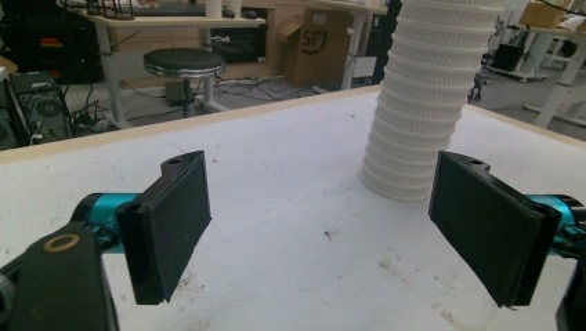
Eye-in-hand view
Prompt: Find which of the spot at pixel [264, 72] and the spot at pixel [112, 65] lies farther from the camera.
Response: the spot at pixel [264, 72]

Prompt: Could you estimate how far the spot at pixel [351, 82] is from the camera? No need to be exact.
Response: 2.4m

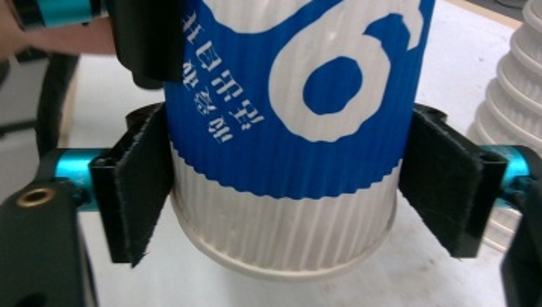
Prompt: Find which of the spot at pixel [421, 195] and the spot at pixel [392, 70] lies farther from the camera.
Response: the spot at pixel [421, 195]

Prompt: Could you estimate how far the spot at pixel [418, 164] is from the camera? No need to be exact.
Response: 0.1m

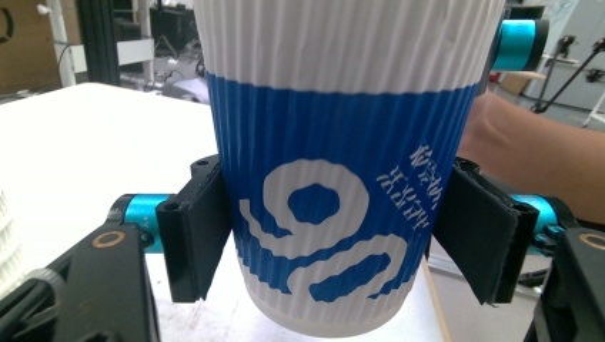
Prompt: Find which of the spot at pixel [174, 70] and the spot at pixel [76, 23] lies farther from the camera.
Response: the spot at pixel [174, 70]

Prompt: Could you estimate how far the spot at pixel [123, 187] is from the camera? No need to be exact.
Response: 0.3m

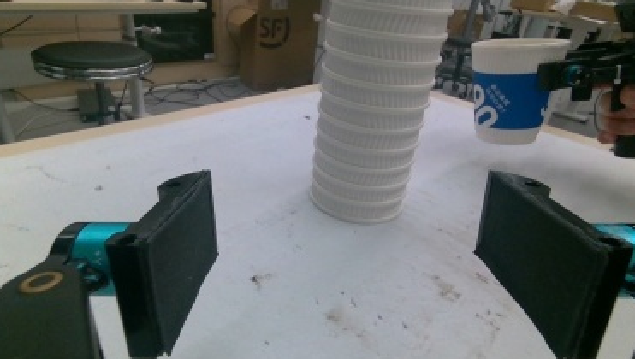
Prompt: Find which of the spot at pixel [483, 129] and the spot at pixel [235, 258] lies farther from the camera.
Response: the spot at pixel [483, 129]

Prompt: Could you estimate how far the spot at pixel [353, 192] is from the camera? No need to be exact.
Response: 0.3m

